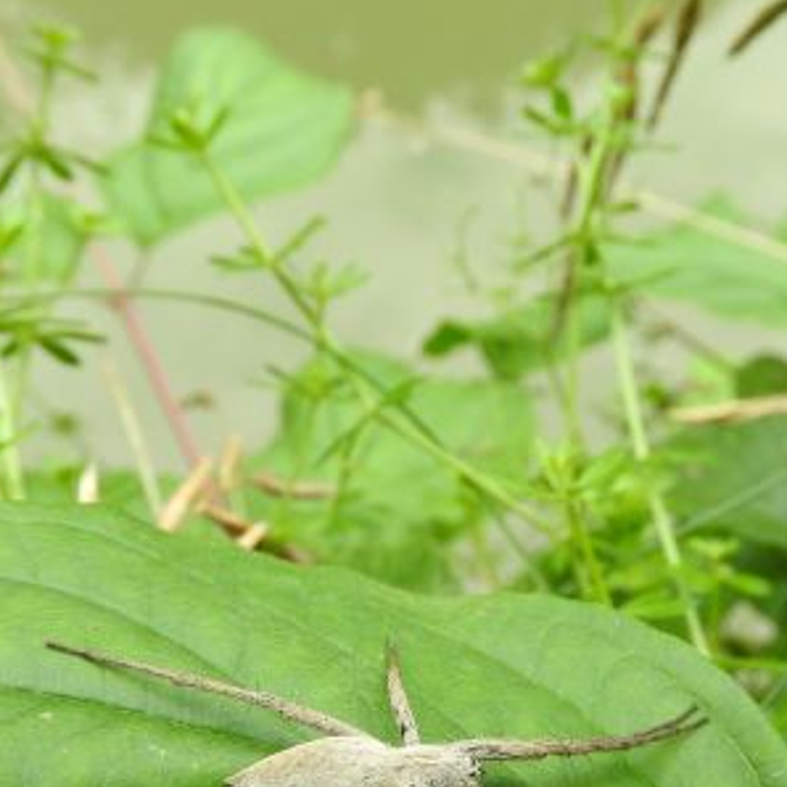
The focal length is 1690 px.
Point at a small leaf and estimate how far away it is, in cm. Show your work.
Position in the image: (244, 143)
Edge pixels: (106, 202), (334, 83)
Apparent size = √((334 - 106)² + (202 - 83)²) = 257 px
Physical size ≈ 2.7 cm
Distance from the camera = focal length · physical size / apparent size = 1690 · 2.7 / 257 = 17.8 cm
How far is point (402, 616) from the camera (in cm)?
9.7
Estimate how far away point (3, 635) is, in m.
0.089
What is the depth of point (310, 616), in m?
0.095
